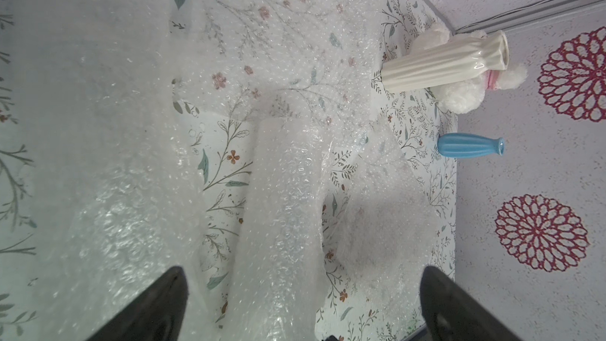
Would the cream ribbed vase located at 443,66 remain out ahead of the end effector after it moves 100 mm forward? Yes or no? Yes.
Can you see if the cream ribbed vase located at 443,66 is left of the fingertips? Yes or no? No.
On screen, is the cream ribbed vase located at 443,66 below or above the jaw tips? Above.
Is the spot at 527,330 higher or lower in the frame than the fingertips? Lower.
